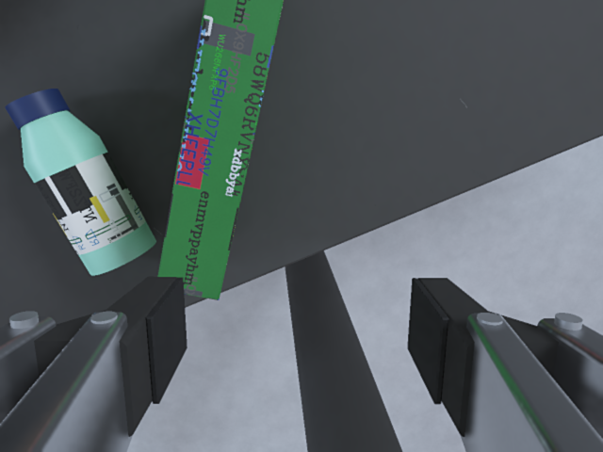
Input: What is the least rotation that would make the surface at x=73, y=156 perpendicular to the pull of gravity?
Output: 32°
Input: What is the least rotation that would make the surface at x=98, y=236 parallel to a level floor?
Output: 7°
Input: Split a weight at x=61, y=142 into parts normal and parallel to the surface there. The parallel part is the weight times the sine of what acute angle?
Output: 37°
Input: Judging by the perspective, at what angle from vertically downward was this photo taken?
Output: 17°
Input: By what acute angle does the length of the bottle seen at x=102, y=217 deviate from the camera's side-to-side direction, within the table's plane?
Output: 68°
